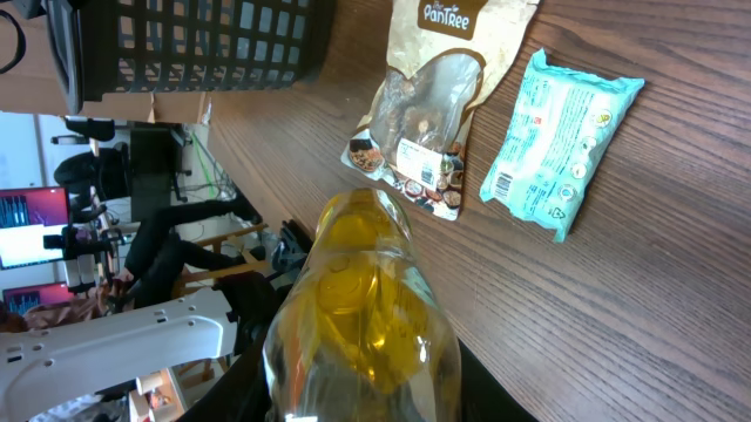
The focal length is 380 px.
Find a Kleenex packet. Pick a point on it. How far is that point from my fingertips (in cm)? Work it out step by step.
Where the fingertips would meet: pixel (371, 348), depth: about 9.5 cm
Kleenex packet: pixel (572, 103), depth: about 26.0 cm
Ahead = object depth - fingertip depth = 26.0 - 9.5 = 16.5 cm
Right of the fingertips: about 13.8 cm
Down from the fingertips: about -10.7 cm
Distance = sqrt(ahead^2 + right^2 + down^2) = sqrt(16.5^2 + 13.8^2 + (-10.7)^2) = 24.0 cm
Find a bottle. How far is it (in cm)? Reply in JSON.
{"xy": [360, 347], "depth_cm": 6.9}
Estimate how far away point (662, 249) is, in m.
0.254
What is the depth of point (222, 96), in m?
0.814
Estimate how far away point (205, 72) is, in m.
0.419
